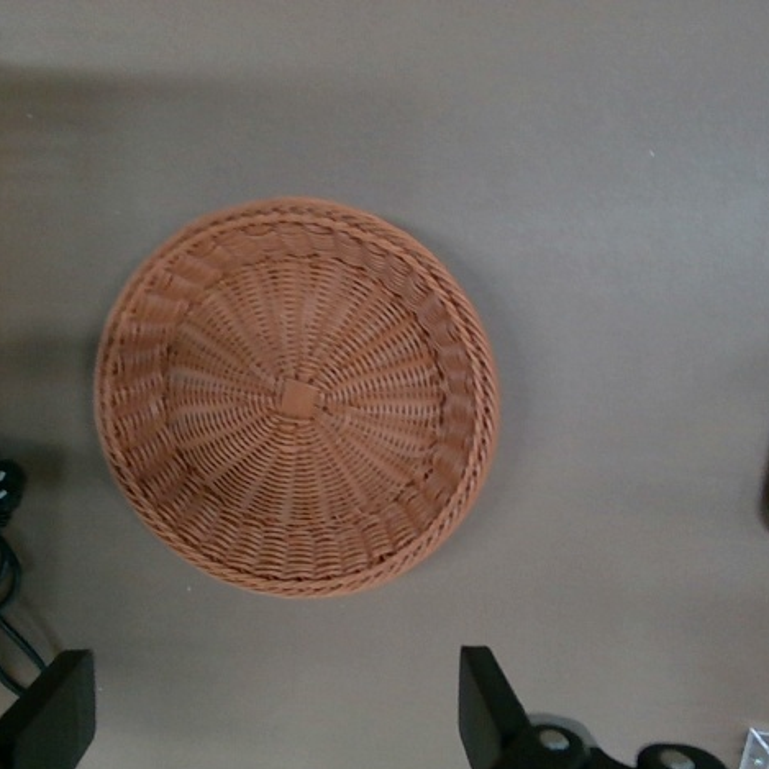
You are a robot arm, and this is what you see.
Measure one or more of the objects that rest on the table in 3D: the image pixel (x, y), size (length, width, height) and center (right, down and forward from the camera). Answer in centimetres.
brown wicker basket: [297, 397]; [28.4, 28.0, 5.6]; [-6.3, 1.4, 48.0] cm

